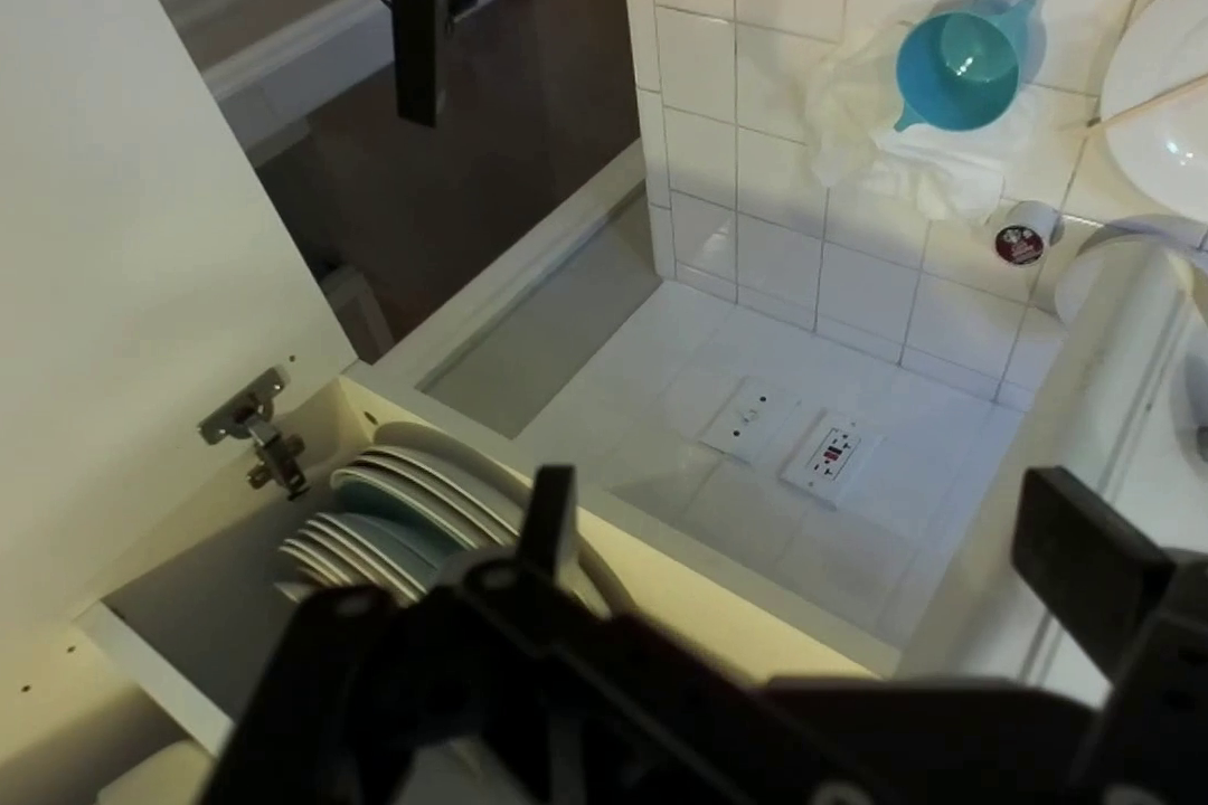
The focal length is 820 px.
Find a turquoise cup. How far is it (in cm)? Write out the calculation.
Location: (966, 48)
Edges: (896, 65), (1024, 65)
Size in the image = 1024 − 896 = 128 px
Actual size ≈ 9.6 cm
Distance from the camera = focal length × actual size ÷ size in the image = 820 × 9.6 ÷ 128 = 61.5 cm
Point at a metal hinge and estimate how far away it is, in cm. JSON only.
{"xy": [241, 420], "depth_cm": 59.0}
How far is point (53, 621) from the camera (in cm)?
52.4
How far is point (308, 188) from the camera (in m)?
2.827
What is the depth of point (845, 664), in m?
0.461
